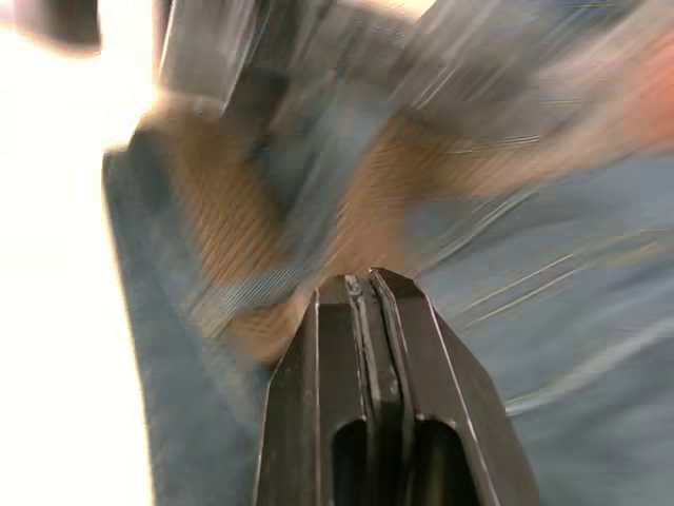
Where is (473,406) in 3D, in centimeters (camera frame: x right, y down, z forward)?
(1.9, 2.2, 5.8)

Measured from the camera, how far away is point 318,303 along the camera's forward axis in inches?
2.84

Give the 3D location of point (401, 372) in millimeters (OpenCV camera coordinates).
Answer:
(10, 18, 61)

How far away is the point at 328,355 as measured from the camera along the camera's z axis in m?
0.062

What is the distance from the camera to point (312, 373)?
0.196 ft

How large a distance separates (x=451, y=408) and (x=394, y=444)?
0.034ft

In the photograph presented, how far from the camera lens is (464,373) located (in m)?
0.062

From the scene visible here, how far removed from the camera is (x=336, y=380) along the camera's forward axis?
0.058m

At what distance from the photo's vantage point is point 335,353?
0.205 feet

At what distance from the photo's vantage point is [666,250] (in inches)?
5.55

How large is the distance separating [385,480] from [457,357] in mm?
21

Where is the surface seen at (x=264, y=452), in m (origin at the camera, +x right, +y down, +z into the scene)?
(-0.009, 0.027, 0.055)

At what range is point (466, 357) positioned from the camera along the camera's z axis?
65 millimetres

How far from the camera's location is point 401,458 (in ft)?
0.195
